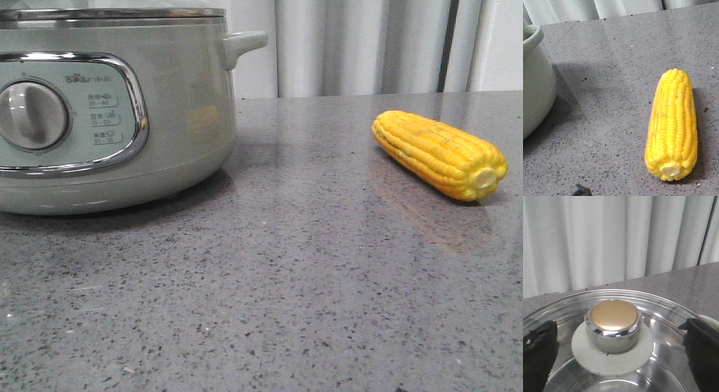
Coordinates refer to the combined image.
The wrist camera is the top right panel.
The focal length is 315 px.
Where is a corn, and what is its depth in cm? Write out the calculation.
Pixel: (672, 125)
Edge pixels: (649, 122), (697, 128)
Apparent span = √((697 - 649)² + (128 - 122)²) = 48 px
Physical span ≈ 4.9 cm
Distance from the camera = focal length · physical span / apparent span = 315 · 4.9 / 48 = 32.2 cm
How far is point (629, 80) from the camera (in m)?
0.478
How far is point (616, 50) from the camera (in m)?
0.570
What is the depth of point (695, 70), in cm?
45.9
